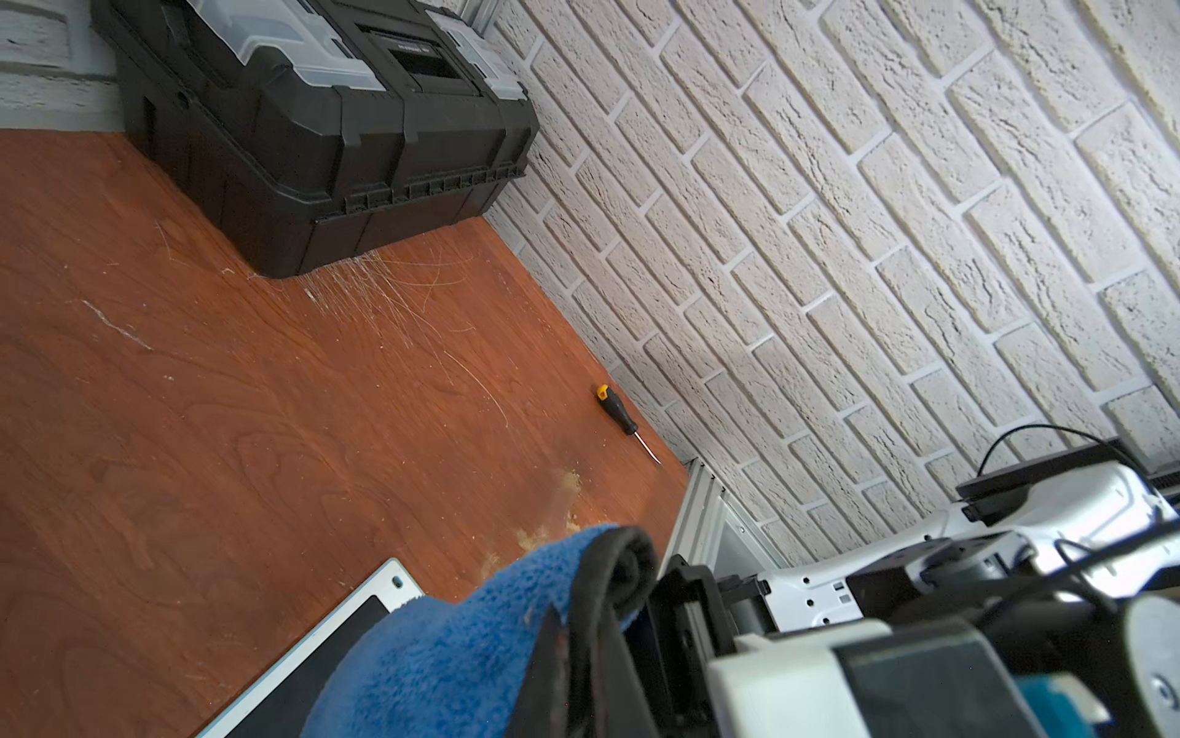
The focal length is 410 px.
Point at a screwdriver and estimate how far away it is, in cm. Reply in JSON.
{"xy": [608, 398], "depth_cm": 63.8}
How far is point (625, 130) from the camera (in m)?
0.559
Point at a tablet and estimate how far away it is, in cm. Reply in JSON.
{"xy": [268, 713], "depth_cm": 26.6}
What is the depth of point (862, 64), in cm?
43.5
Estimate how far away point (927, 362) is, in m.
0.517
